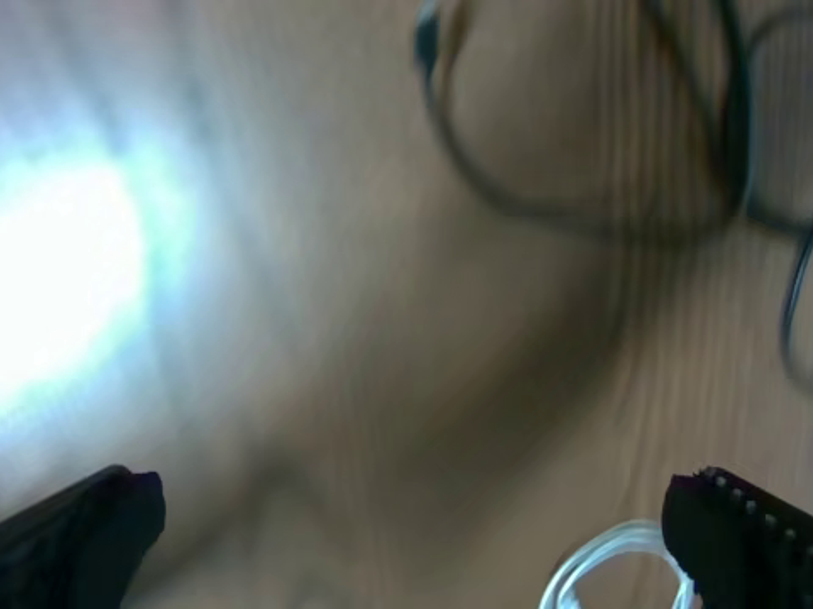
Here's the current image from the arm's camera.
Operator: How far are the tips of the gripper jaws from the soft white glare? (Unit: millimetres) A rough figure will do. Number only.
Robot: 258
